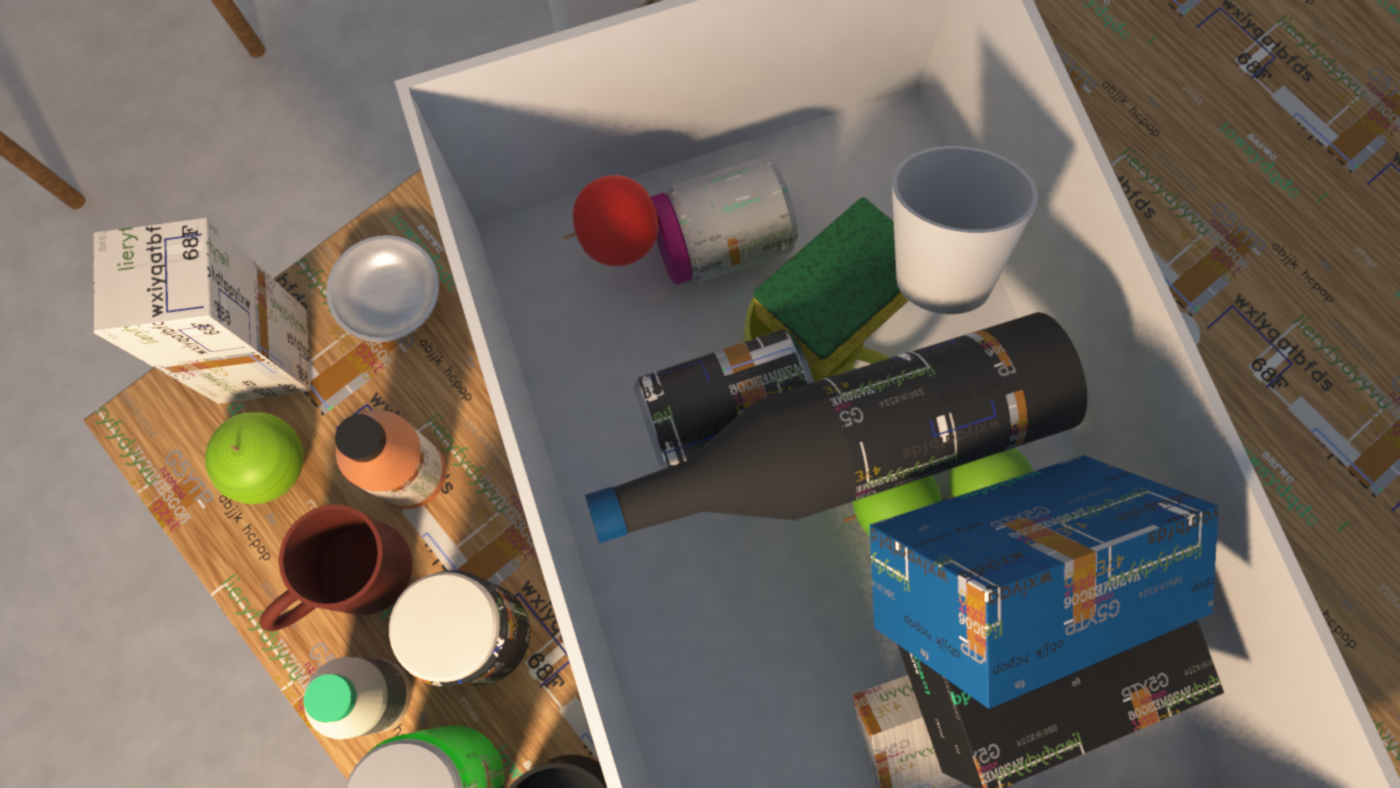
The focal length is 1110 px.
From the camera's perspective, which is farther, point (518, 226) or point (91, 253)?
point (91, 253)

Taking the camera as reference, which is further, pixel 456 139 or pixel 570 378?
pixel 570 378

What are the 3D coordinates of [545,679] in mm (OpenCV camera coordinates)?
(-114, 210, 815)

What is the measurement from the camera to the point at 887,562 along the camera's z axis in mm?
615

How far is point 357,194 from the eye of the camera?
1791 millimetres

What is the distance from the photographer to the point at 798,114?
905mm

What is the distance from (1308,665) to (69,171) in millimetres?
1875

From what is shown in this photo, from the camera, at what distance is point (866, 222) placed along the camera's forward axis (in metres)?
0.763

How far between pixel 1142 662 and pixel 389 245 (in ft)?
2.039

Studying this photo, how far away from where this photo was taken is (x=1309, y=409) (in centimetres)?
86.6

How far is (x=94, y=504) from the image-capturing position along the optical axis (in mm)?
1666

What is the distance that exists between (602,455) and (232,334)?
27.8 cm

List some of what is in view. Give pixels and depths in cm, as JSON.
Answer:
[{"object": "box", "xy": [1042, 575], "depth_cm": 55.5}, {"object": "can", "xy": [715, 391], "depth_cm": 69.9}]

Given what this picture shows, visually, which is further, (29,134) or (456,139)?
(29,134)

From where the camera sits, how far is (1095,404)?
79.2 centimetres

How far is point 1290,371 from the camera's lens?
87.3 centimetres

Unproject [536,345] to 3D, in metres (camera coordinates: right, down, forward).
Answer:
(-0.129, -0.038, 0.876)

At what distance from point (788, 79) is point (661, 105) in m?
0.103
